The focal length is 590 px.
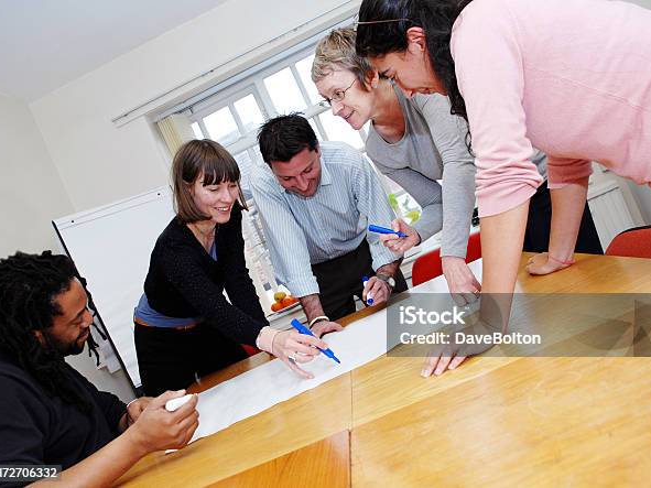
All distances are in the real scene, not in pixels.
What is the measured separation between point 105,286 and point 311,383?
2572 millimetres

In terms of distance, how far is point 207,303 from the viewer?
169 cm

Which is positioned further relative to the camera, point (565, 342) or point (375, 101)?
point (375, 101)

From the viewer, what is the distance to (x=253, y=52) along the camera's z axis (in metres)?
3.99

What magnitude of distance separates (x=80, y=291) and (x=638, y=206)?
3.65 meters

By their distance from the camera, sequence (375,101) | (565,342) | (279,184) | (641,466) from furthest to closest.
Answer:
(279,184)
(375,101)
(565,342)
(641,466)

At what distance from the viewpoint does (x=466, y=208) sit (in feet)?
5.13

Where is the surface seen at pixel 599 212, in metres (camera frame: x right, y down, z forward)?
(1.80, -0.21, 3.84)

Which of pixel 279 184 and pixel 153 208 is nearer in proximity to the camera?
pixel 279 184

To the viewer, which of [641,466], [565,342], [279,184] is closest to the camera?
[641,466]

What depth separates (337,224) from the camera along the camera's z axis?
2.28m

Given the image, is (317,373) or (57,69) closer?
(317,373)

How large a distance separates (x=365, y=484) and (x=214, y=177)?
4.32 feet

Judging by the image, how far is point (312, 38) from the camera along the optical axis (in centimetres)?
413

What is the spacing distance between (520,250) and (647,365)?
11.6 inches

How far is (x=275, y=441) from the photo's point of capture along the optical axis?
1.02 meters

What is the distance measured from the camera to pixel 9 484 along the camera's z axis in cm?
102

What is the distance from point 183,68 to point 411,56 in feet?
10.9

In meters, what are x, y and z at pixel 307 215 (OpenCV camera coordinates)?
(-0.07, -0.11, 2.24)

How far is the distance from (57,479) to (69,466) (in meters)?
0.22

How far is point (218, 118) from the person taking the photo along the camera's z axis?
4466mm

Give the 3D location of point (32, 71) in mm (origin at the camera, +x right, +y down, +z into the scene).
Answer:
(-1883, -1112, 3767)

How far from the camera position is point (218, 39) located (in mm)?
4024
